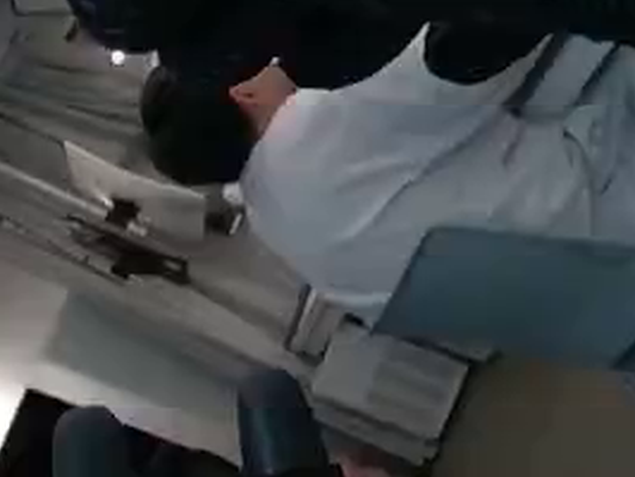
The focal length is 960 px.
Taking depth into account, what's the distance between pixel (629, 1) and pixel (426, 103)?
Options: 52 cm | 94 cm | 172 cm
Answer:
94 cm
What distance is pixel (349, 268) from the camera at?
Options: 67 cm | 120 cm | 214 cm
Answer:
120 cm
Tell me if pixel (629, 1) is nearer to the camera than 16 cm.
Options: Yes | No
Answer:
Yes
